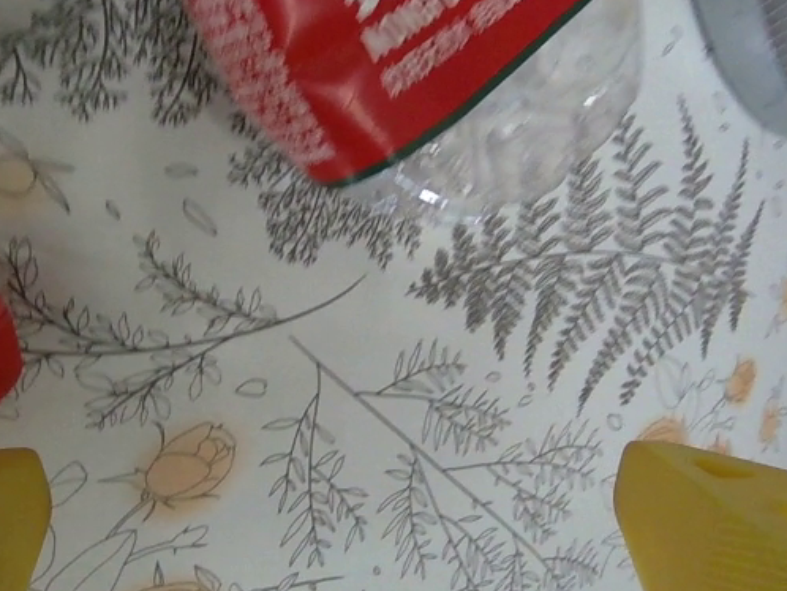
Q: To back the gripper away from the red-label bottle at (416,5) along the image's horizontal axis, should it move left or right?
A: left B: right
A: A: left
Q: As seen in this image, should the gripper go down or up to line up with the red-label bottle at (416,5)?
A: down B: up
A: B: up
